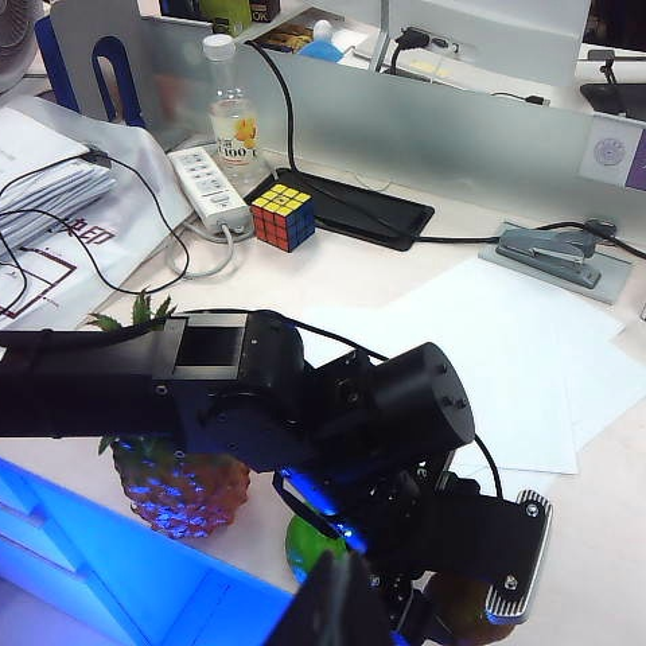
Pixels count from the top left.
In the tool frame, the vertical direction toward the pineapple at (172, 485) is down.
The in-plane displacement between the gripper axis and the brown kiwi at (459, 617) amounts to 4.7 cm right and 30.4 cm down.
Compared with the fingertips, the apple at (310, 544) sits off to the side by 6.2 cm left.
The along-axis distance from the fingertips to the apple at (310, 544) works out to 24.7 cm.
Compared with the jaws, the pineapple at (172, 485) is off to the left.
